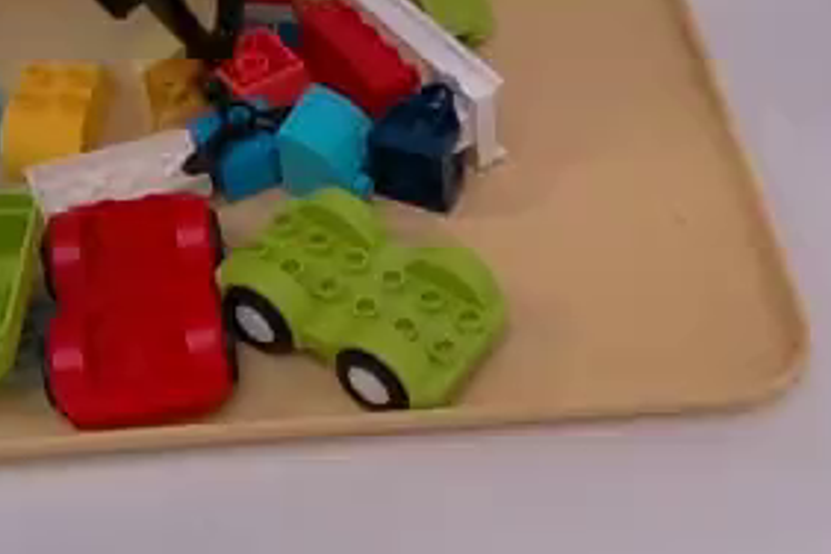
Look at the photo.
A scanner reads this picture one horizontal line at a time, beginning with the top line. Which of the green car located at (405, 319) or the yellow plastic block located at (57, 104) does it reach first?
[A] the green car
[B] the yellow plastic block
B
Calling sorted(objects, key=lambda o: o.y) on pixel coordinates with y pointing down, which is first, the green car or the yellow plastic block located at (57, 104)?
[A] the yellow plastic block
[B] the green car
A
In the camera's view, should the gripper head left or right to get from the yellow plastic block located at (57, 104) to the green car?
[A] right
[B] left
A
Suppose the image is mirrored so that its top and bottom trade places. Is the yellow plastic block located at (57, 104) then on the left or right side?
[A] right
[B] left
B
